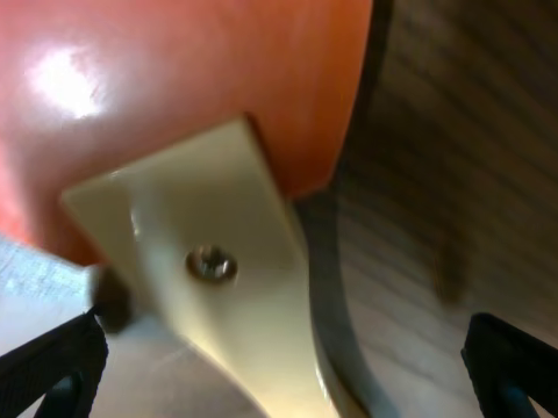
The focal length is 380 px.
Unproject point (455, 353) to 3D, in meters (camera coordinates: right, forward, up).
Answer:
(0.051, 0.109, -0.042)

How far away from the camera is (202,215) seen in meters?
0.068

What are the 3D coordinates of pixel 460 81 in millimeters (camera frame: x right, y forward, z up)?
(34, 71, 24)

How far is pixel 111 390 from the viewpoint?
0.367 ft

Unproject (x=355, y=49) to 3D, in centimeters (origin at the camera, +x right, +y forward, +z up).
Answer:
(1.2, 6.1, 2.6)

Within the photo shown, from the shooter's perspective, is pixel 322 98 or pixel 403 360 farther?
pixel 403 360

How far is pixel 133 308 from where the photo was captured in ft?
0.315

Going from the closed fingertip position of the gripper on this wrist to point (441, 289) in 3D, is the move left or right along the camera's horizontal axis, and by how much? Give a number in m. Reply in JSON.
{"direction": "right", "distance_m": 0.041}

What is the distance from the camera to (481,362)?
0.086m

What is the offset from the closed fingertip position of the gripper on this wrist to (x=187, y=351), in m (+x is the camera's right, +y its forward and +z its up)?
(-0.026, 0.010, -0.005)

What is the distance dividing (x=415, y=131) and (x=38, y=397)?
91 mm

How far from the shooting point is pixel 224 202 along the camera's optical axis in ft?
0.221

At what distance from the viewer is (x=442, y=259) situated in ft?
0.299

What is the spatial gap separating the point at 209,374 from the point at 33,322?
0.161 ft

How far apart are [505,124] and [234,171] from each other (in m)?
0.055

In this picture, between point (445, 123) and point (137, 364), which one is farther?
point (137, 364)

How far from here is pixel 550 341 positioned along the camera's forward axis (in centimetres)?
10.7

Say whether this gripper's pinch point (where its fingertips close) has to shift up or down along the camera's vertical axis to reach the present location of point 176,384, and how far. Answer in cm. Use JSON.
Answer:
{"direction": "down", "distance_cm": 1.8}

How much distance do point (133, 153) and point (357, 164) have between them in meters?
0.044

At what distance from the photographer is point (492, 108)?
0.073 meters

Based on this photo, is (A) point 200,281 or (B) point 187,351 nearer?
(A) point 200,281

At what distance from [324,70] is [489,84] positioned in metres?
0.034

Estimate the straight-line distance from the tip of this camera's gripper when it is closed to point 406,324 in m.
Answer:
0.035

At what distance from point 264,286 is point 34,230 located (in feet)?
0.152

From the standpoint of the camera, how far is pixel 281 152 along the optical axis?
0.068 metres
